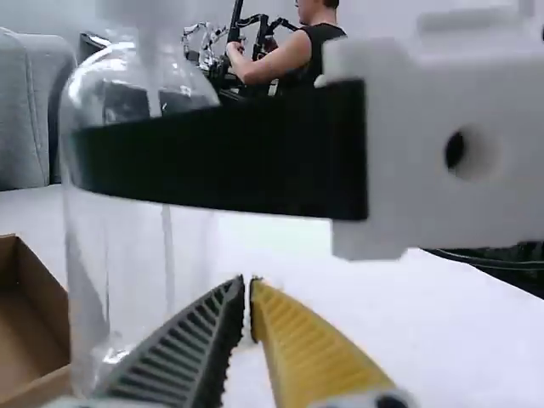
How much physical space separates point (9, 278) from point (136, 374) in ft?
1.12

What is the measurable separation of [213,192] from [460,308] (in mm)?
413

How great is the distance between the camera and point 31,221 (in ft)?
1.51

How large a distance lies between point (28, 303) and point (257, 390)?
23.4cm

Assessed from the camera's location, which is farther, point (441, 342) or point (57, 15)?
point (57, 15)

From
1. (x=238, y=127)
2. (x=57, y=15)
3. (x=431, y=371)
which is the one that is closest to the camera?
(x=238, y=127)

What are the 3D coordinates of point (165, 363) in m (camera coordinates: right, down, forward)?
(-0.024, 0.036, 0.086)

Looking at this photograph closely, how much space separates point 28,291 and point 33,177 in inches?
9.02

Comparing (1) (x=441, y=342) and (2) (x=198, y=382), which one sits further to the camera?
(1) (x=441, y=342)

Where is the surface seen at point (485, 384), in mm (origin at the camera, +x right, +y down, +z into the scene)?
(179, 153, 324)

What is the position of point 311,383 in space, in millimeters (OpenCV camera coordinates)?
(8, 38, 81)

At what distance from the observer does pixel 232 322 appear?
0.357 ft

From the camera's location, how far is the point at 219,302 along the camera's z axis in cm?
11.1

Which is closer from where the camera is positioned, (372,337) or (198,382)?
(198,382)

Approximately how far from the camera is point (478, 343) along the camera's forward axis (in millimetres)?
366

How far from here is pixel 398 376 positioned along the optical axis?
0.32 m

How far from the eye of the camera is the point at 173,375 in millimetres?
84

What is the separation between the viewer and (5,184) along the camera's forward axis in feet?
1.65

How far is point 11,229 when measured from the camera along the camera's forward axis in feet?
1.46

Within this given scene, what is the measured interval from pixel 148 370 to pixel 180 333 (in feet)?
0.04

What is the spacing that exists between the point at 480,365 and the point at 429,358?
1.86 inches

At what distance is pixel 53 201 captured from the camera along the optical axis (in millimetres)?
511

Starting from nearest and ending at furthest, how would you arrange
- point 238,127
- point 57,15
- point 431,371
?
point 238,127 < point 431,371 < point 57,15
